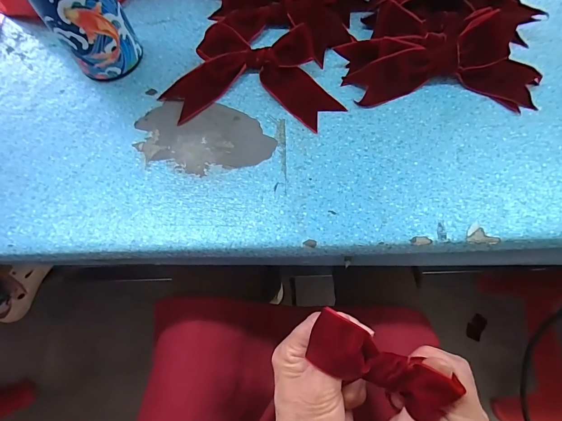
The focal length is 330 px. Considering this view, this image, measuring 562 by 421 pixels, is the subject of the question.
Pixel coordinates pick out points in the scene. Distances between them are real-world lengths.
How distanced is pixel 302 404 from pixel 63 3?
13.39 inches

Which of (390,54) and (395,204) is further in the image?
(390,54)

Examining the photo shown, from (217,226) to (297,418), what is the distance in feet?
0.480

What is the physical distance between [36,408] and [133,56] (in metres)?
1.029

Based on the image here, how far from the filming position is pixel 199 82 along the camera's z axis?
31.5cm

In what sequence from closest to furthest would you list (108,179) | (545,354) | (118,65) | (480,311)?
(108,179), (118,65), (545,354), (480,311)

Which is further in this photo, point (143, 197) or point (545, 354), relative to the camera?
point (545, 354)

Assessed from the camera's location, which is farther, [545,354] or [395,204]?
[545,354]

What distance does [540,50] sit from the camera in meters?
0.316

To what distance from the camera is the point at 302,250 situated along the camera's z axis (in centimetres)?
26.0

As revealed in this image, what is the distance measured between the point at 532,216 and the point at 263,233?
0.681 ft

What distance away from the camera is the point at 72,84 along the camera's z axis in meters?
0.328

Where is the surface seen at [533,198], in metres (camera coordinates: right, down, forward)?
(0.198, -0.009, 0.261)

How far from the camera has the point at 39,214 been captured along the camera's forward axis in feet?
0.904

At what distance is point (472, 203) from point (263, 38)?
0.826 feet

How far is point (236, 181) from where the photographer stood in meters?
0.280

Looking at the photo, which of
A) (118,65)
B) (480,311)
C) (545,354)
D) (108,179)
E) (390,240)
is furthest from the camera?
(480,311)

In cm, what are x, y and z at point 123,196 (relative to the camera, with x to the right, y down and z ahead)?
(-13.2, -1.2, 27.9)

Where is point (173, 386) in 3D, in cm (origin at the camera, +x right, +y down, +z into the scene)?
(-10.3, 16.9, 32.0)

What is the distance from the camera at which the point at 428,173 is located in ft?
0.899

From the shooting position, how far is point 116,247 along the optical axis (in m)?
0.263

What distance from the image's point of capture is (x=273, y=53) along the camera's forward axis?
1.025 ft

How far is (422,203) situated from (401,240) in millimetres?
37
